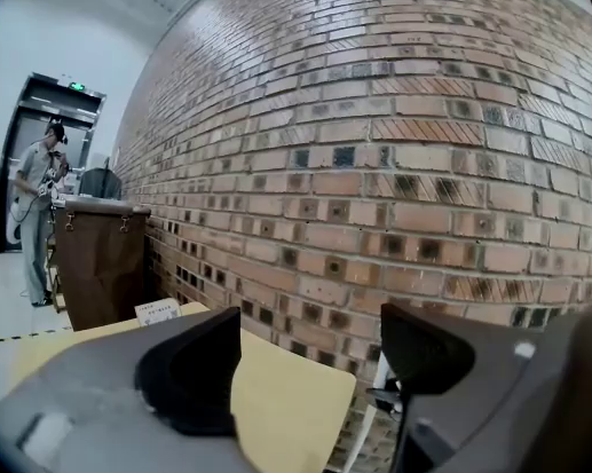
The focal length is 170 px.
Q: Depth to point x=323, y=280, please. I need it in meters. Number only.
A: 0.373
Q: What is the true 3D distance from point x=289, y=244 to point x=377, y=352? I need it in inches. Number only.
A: 12.4
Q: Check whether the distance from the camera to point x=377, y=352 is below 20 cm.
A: no
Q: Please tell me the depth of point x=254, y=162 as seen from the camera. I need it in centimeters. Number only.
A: 45.2
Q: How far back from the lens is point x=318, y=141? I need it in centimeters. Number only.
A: 36.0
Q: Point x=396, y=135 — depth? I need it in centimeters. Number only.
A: 27.9
